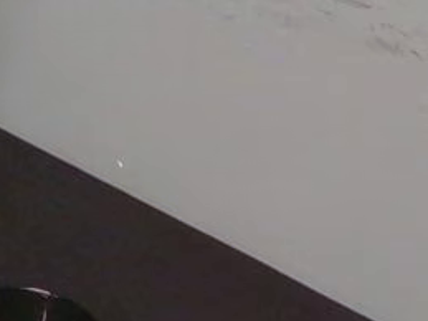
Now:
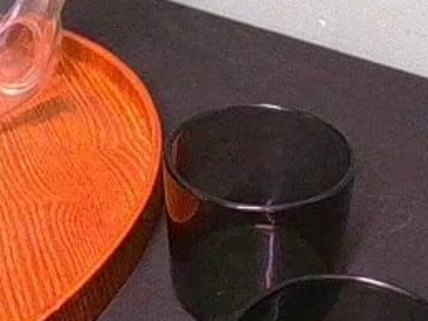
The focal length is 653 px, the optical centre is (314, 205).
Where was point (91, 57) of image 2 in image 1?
out of view
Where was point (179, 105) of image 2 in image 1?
out of view
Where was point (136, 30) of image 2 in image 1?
out of view
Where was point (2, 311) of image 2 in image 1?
out of view
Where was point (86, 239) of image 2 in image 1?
out of view
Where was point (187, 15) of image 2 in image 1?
out of view
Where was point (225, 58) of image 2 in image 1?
[14, 189]
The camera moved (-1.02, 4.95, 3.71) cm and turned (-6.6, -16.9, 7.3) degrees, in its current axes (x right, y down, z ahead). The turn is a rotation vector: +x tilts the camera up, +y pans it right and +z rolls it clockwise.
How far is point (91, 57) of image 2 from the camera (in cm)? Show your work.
In image 1: out of view, so can't triangulate
Estimated depth ≈ 37.1 cm
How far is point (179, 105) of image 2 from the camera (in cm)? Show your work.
In image 1: out of view, so can't triangulate
Estimated depth ≈ 36.2 cm
